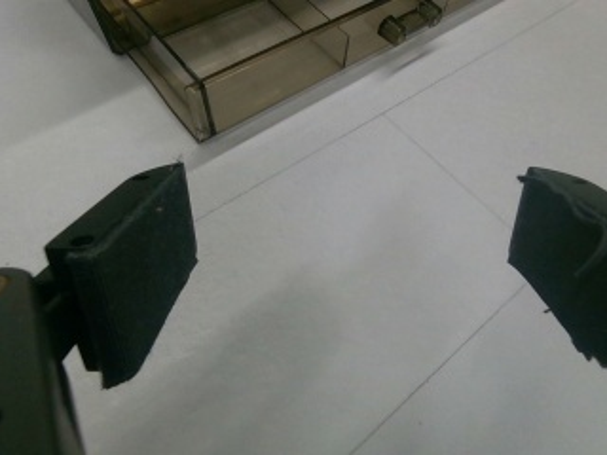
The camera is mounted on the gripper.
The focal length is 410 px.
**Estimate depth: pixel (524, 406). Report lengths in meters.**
0.123 m.

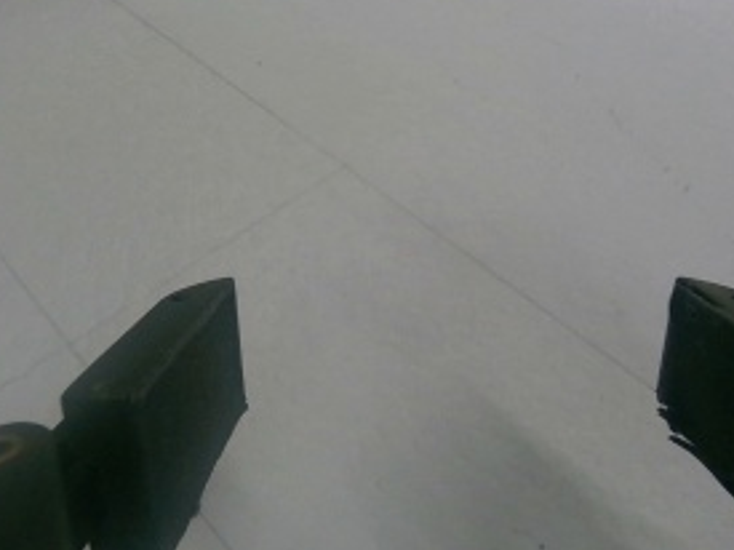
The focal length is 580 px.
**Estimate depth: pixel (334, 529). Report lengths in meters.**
0.118 m.

